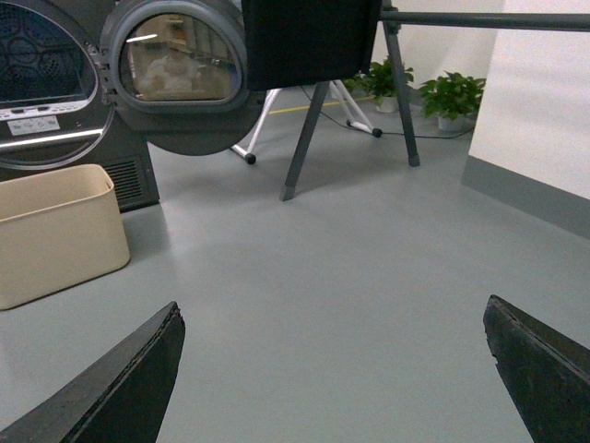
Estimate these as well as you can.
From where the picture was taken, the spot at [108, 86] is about 104.4 cm away.
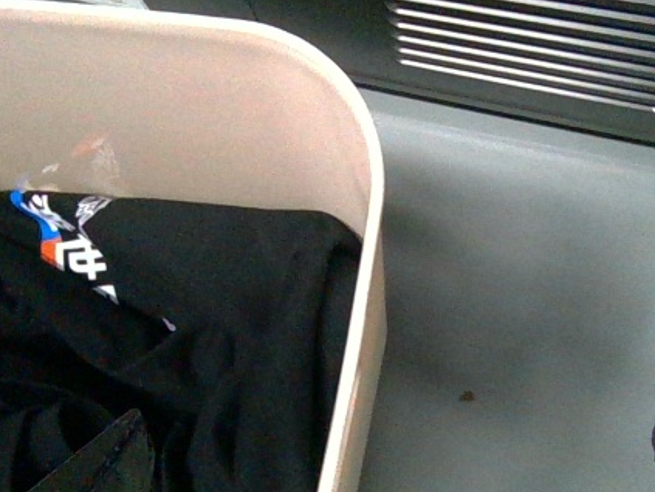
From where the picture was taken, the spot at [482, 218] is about 36.9 cm away.
